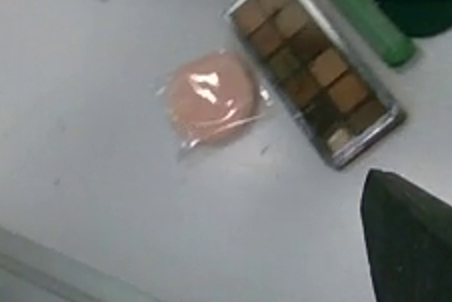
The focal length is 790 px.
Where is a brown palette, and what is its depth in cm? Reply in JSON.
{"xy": [337, 99], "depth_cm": 45.4}
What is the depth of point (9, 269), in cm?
56.4
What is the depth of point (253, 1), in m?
0.504
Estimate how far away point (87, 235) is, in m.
0.530
